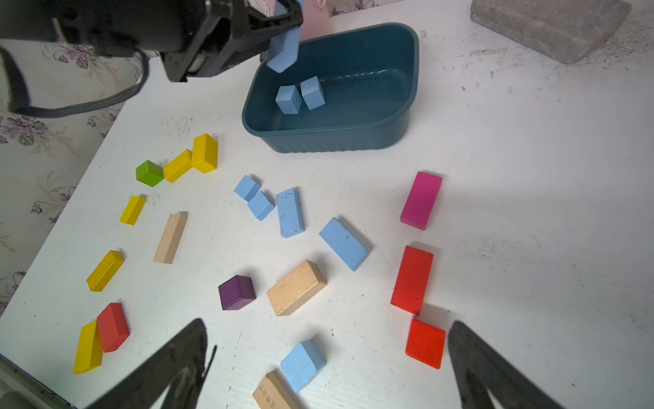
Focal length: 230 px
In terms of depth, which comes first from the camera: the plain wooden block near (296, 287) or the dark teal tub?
The plain wooden block sits closer.
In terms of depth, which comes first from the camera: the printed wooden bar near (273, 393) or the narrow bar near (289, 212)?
The printed wooden bar sits closer.
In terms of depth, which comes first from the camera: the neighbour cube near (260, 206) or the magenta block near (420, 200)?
The magenta block sits closer.
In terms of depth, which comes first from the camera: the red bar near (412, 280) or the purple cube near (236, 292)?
The red bar sits closer.
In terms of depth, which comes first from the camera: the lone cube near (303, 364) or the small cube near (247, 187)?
The lone cube sits closer.
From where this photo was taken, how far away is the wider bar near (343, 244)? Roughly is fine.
It's 275 millimetres away.
